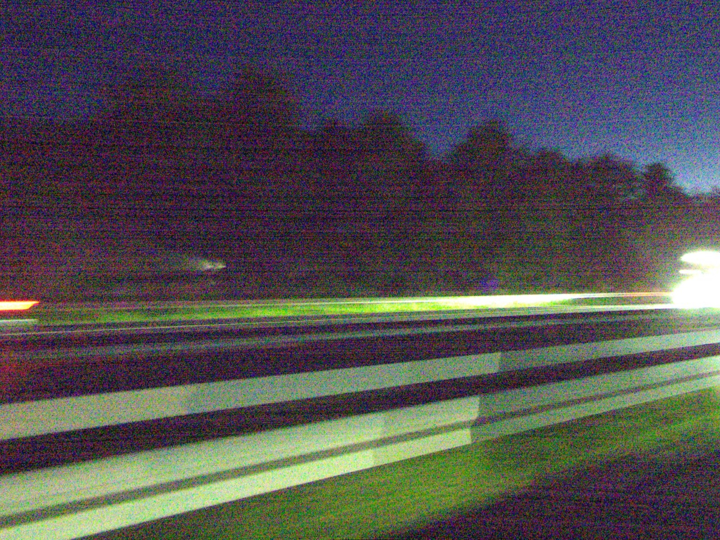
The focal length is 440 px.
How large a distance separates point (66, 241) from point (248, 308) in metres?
9.25

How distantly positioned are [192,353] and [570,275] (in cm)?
4085

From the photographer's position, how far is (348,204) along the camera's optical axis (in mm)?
30412

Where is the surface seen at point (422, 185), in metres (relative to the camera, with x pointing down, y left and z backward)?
(-6.47, -5.00, -35.03)

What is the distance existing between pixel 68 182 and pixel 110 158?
2.88m

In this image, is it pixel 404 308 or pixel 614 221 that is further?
pixel 614 221

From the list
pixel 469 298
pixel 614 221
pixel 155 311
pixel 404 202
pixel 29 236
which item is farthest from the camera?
pixel 614 221

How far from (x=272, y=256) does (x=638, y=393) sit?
24.1 m

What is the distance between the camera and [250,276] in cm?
2582

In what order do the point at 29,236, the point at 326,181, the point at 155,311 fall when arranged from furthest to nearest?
the point at 326,181
the point at 29,236
the point at 155,311

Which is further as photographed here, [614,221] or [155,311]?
[614,221]

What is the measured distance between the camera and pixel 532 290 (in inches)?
1394

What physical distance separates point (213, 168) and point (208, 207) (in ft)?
8.92

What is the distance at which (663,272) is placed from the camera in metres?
47.1

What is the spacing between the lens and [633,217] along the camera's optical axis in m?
43.7

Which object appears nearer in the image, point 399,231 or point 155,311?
point 155,311

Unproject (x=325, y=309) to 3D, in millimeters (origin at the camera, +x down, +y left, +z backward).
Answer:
(2006, 1802, -23500)

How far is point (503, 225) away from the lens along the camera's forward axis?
36.7m

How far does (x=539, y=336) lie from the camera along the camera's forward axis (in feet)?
24.0

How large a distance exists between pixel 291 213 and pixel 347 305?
853cm

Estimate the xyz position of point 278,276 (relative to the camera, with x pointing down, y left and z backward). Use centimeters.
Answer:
(34, 488, -2668)

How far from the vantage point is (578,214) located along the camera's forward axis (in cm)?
3935

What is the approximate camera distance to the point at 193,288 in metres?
23.8
